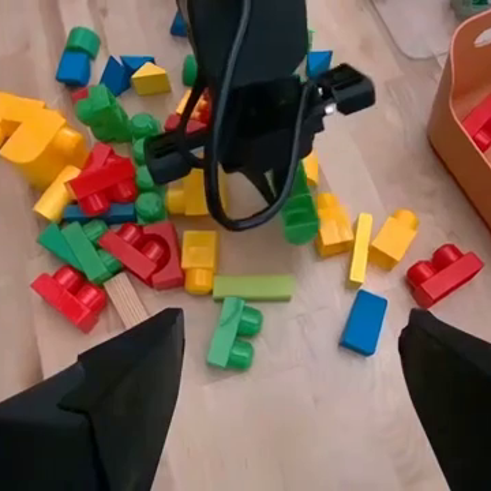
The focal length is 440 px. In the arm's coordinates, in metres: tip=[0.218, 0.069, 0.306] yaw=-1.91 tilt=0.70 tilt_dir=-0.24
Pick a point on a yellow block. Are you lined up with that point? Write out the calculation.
Yellow block: at (396, 236)
Where the gripper would land if lowered vertically: (295, 382)
Offset right in the picture ≈ 0.101 m
Offset up in the picture ≈ 0.134 m
Picture right, in the arm's axes = (cos(yaw), sin(yaw)) = (cos(-1.91), sin(-1.91)) = (-0.333, -0.943)
Picture up, in the arm's axes = (-sin(yaw), cos(yaw)) = (0.943, -0.333)
Move = offset right × picture right + offset up × picture up = 0.101 × (-0.333, -0.943) + 0.134 × (0.943, -0.333) = (0.093, -0.140) m
New position = tip + move = (0.218, 0.069) + (0.093, -0.140) = (0.311, -0.071) m
Length of the move = √(0.093² + (-0.140)²) = 0.168 m
Lined up (within 0.02 m)? 0.168 ≥ 0.02, so no
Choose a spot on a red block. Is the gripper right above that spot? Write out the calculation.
Red block: at (438, 274)
Where the gripper would land if lowered vertically: (295, 382)
Offset right in the picture ≈ 0.136 m
Offset up in the picture ≈ 0.096 m
Picture right, in the arm's axes = (cos(yaw), sin(yaw)) = (cos(-1.91), sin(-1.91)) = (-0.333, -0.943)
Picture up, in the arm's axes = (-sin(yaw), cos(yaw)) = (0.943, -0.333)
Move = offset right × picture right + offset up × picture up = 0.136 × (-0.333, -0.943) + 0.096 × (0.943, -0.333) = (0.045, -0.160) m
New position = tip + move = (0.218, 0.069) + (0.045, -0.160) = (0.263, -0.091) m
Length of the move = √(0.045² + (-0.160)²) = 0.166 m
Lined up (within 0.02 m)? 0.166 ≥ 0.02, so no
